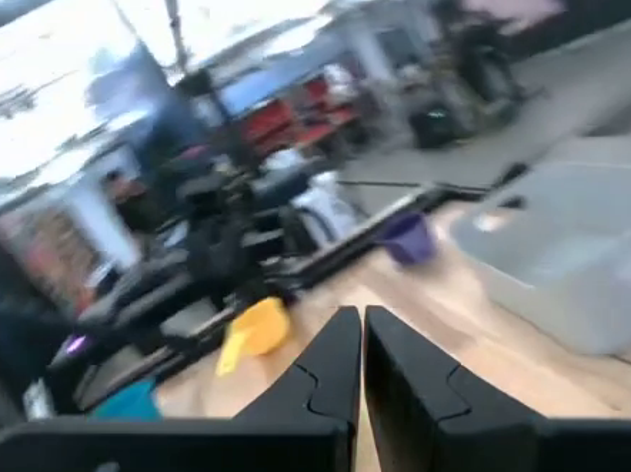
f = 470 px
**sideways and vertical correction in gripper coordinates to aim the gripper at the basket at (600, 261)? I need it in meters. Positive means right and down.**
(0.17, 0.06)

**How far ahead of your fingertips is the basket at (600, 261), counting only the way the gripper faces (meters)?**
0.18

